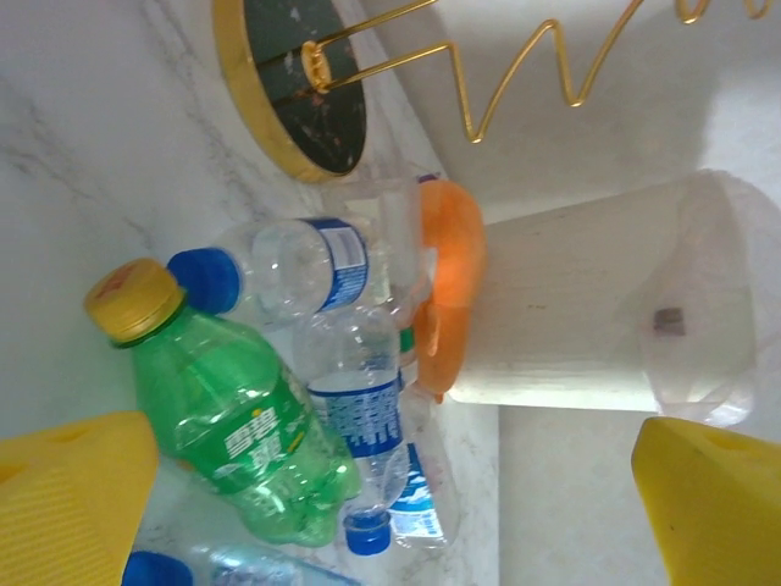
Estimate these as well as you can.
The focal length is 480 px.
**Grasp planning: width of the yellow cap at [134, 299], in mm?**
The yellow cap at [134, 299]: about 29 millimetres.

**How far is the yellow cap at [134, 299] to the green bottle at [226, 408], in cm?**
My estimate is 5.2 centimetres.

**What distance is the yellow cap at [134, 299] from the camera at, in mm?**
It's 161 millimetres away.

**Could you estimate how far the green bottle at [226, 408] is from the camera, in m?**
Close to 0.182 metres.

